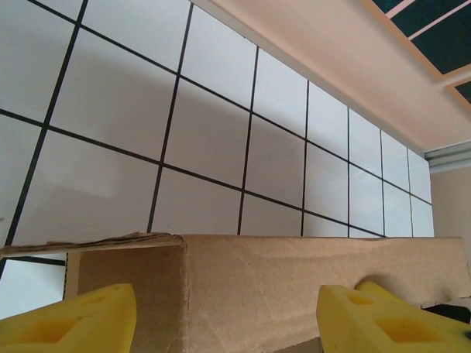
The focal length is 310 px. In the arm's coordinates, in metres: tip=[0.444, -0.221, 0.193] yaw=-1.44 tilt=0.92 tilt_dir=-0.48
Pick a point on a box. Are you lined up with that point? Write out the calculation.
Box: pixel (285, 282)
Where the gripper would land if lowered straight down: (191, 294)
Offset right in the picture ≈ 0.047 m
Offset up in the picture ≈ 0.002 m
Picture right, in the arm's axes = (cos(yaw), sin(yaw)) = (cos(-1.44), sin(-1.44)) = (0.130, -0.991)
Picture up, in the arm's axes = (-sin(yaw), cos(yaw)) = (0.991, 0.130)
Move = offset right × picture right + offset up × picture up = 0.047 × (0.130, -0.991) + 0.002 × (0.991, 0.130) = (0.008, -0.046) m
Goal = tip + move = (0.444, -0.221) + (0.008, -0.046) = (0.452, -0.267) m
Length of the move = √(0.008² + (-0.046)²) = 0.047 m
Lined up (within 0.02 m)? 0.047 ≥ 0.02, so no
